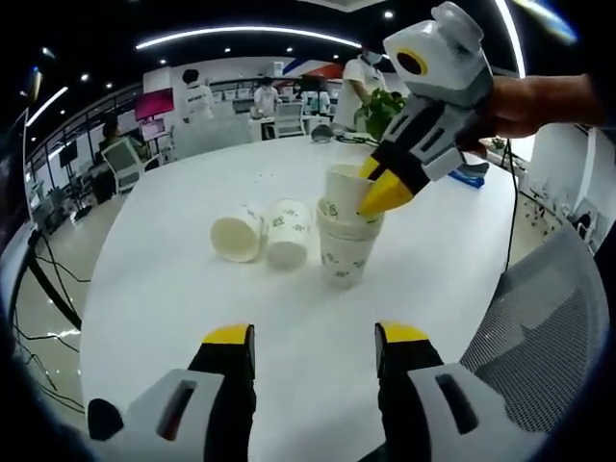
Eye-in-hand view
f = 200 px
[request] ok so point (233, 102) and the round white table near (192, 317), which one is further away from the camera in this shot
[1] the round white table near (192, 317)
[2] point (233, 102)
[reply] [2] point (233, 102)
[request] Please report the distance between the lens and point (290, 111).
[1] 2.669m
[2] 5.627m
[reply] [1] 2.669m
[request] Is the gap between the camera and point (277, 280) smaller than 0.54m?
[1] Yes
[2] No
[reply] [1] Yes
[request] What's the range from the camera to point (279, 406)?
[1] 0.288m
[2] 0.062m
[3] 0.133m
[reply] [3] 0.133m
[request] Quick one: depth of point (323, 385)?
[1] 0.088m
[2] 0.153m
[reply] [2] 0.153m
[request] Estimate the camera's range to point (194, 344).
[1] 0.099m
[2] 0.176m
[3] 0.031m
[4] 0.056m
[reply] [2] 0.176m
[request] Measure point (279, 406) to the round white table near (192, 317), straight line.
[1] 0.089m
[2] 0.148m
[3] 0.053m
[4] 0.032m
[reply] [2] 0.148m
[request] What distance is point (323, 62) from the camera at?
[1] 8.992m
[2] 4.432m
[reply] [2] 4.432m
